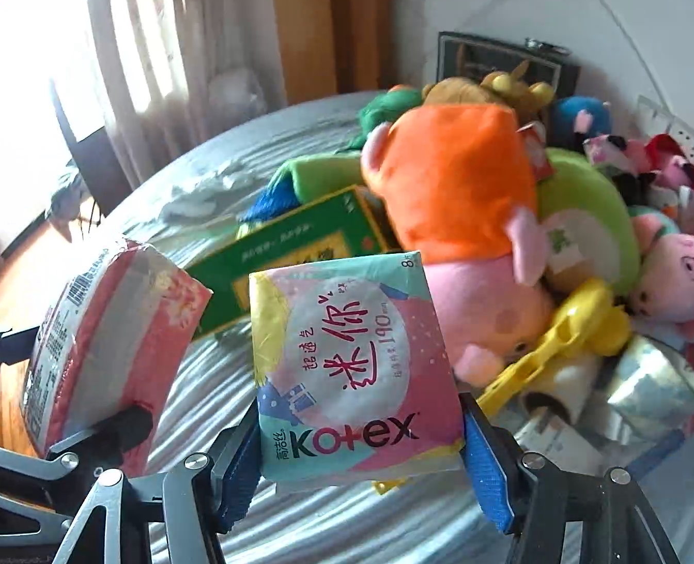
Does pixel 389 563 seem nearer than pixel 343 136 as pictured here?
Yes

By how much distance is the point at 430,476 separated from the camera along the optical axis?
161 millimetres

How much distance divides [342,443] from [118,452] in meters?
0.100

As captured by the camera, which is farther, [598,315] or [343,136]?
[343,136]

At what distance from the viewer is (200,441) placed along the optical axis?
0.188 meters

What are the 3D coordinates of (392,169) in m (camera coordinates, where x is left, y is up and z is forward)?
(-0.026, 0.067, 0.179)

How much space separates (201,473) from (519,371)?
6.14 inches

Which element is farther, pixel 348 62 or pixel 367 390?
pixel 348 62

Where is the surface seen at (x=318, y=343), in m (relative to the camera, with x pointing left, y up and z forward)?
(0.010, -0.020, 0.105)

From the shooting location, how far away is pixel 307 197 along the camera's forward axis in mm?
221

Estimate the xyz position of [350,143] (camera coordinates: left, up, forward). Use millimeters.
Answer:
(-3, 213, 455)

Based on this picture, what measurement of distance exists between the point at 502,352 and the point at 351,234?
120mm

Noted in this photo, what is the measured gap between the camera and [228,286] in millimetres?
199

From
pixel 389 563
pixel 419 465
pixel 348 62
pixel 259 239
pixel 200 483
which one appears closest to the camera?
pixel 200 483

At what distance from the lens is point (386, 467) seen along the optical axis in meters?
0.089

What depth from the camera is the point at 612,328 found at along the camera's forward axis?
0.478ft

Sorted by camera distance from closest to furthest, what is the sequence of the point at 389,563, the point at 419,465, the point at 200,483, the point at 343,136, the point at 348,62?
the point at 200,483 < the point at 419,465 < the point at 389,563 < the point at 343,136 < the point at 348,62

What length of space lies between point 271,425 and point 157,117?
1105 millimetres

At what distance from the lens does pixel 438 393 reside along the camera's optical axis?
0.321 feet

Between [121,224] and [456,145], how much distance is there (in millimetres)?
502

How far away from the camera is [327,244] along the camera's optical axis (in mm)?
202

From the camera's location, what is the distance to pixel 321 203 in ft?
0.664

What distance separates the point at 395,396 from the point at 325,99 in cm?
74.5
